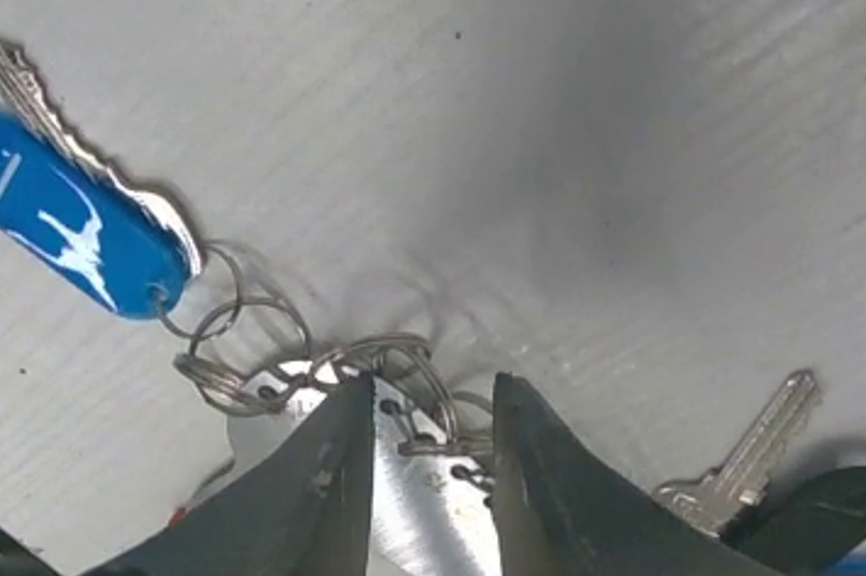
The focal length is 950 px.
If you scatter-plot the objects' pixel coordinates on matplotlib's default y-up axes without inverting them, which of the silver key @ (6, 64) or the blue-tagged key @ (10, 176) is plotted higher?

The blue-tagged key.

A hand reaching in from which edge of the photo is more likely to knock the blue-tagged key @ (10, 176), right or left?

Left.

To tow the silver key @ (6, 64) closer to the centre of the photo, which side of it should the rope be tied to, left or right?

Right.

If the image is covered over from the bottom upward, is the silver key @ (6, 64) hidden before the blue-tagged key @ (10, 176)?

No.

